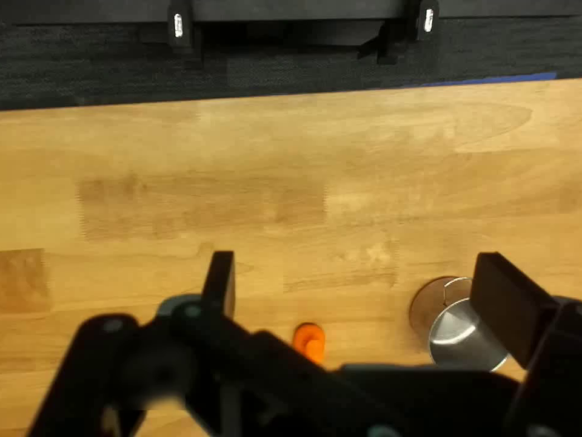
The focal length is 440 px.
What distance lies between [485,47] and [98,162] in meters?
1.219

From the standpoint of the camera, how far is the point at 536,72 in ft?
4.415

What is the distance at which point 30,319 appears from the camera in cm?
51.2

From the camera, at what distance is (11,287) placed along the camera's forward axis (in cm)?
50.1

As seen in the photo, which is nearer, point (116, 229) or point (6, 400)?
point (116, 229)

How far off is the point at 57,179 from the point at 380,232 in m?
0.363

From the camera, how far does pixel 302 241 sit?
0.511 meters

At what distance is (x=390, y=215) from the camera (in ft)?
1.677

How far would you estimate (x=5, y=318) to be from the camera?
51.0 cm

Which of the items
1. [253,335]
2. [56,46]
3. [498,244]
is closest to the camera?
[253,335]

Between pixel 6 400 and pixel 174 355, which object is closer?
pixel 174 355

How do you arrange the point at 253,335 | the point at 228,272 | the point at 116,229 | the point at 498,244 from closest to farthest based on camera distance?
the point at 253,335, the point at 228,272, the point at 116,229, the point at 498,244

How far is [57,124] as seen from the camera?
45.9cm

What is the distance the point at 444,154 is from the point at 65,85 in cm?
113.3

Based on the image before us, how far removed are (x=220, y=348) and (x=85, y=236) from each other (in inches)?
17.87

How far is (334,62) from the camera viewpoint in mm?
1284

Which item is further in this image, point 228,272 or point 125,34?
point 125,34

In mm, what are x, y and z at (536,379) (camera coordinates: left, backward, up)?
(-46, -85, -30)

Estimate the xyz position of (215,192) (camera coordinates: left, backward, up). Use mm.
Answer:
(84, -490, 29)

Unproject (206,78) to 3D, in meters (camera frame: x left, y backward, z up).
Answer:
(0.242, -1.262, 0.399)

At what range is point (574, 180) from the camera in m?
0.518

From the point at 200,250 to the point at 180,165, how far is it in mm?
100

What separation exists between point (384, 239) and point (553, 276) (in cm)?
21.1
